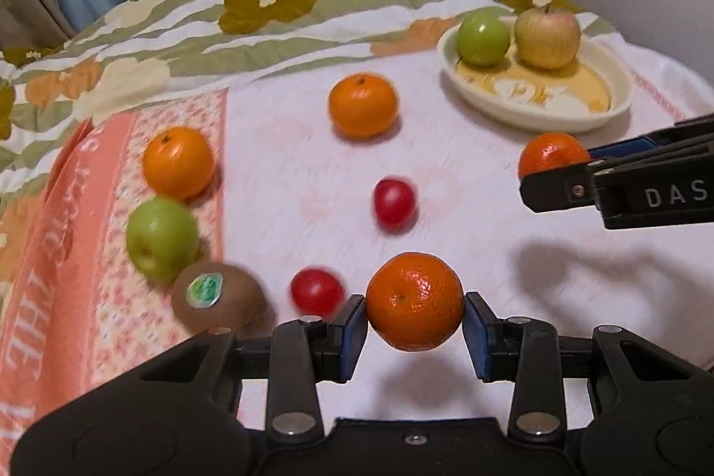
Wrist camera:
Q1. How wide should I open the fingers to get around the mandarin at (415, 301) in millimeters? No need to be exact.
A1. 34 mm

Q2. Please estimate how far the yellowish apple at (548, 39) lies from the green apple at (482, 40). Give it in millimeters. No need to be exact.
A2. 66 mm

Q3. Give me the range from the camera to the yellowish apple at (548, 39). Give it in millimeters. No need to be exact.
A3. 372 mm

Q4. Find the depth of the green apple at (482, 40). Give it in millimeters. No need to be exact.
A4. 383 mm

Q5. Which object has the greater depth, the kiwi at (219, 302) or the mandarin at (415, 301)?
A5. the kiwi

